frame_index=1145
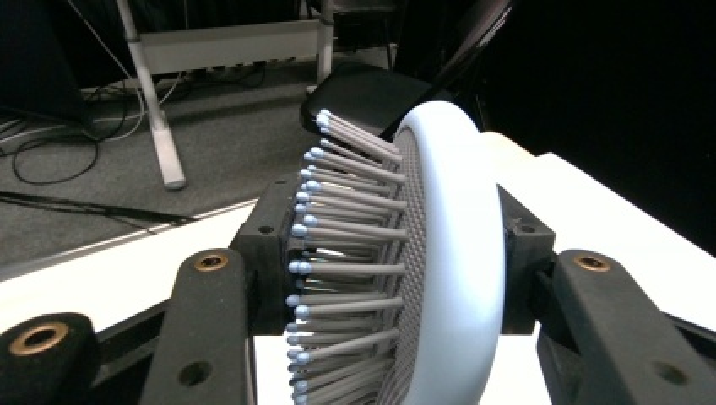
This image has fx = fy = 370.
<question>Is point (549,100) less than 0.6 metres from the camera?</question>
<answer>No.</answer>
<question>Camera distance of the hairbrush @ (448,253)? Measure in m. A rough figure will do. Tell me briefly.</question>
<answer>About 0.07 metres from the camera.</answer>
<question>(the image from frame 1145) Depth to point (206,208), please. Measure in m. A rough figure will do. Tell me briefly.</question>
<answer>Close to 1.25 metres.</answer>
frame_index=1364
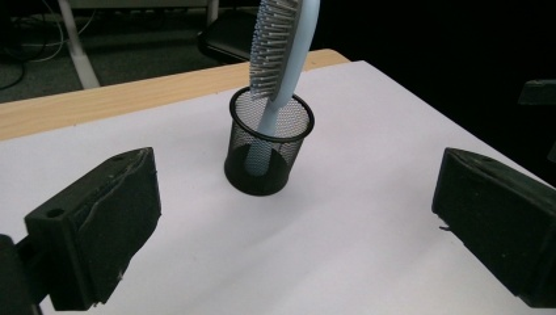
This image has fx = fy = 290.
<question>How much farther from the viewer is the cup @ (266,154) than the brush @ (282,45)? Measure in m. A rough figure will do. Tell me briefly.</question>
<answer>I'd say 0.06 metres.</answer>
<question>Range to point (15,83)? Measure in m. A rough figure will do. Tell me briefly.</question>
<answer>About 1.24 metres.</answer>
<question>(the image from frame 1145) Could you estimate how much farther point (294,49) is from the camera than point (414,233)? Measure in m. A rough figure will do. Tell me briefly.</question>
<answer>1.55 metres more distance.</answer>
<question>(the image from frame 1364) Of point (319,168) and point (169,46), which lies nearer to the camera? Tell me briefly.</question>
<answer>Point (319,168) is nearer.</answer>
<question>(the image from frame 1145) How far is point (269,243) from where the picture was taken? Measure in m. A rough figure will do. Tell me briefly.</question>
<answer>About 0.08 metres.</answer>
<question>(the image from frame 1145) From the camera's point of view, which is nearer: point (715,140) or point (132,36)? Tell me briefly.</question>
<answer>Point (715,140) is closer.</answer>
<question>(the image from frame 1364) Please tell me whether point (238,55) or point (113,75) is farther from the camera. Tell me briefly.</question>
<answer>My answer is point (113,75).</answer>
